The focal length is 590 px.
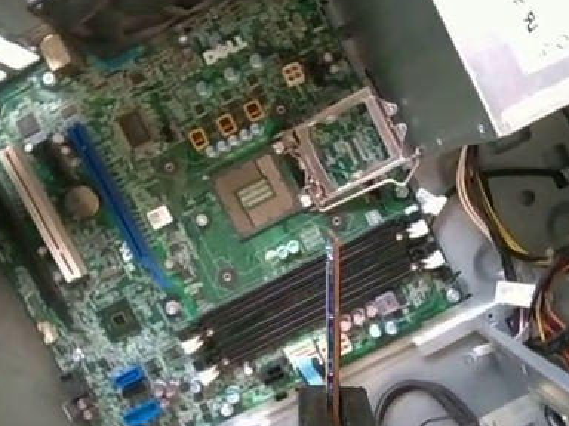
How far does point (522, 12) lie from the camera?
0.695ft

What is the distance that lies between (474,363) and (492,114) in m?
0.21

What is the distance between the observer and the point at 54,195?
355 millimetres

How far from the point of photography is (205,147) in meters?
0.35

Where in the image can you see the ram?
(331, 315)

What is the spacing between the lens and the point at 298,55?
354 millimetres

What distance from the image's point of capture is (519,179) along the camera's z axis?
1.202 feet

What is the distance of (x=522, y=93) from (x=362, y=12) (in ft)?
0.41

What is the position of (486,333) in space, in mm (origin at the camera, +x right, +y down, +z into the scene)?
(115, 69, 328)

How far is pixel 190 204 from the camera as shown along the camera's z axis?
358 millimetres

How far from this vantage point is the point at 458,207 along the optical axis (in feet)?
1.20

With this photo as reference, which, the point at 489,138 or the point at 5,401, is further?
the point at 5,401

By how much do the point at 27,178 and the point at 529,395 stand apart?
312mm

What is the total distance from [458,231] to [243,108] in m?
0.15

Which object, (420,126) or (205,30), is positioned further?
(205,30)

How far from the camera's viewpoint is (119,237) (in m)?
0.36

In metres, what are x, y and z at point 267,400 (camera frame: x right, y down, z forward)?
(-0.011, 0.118, 0.363)

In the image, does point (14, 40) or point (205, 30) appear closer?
point (14, 40)
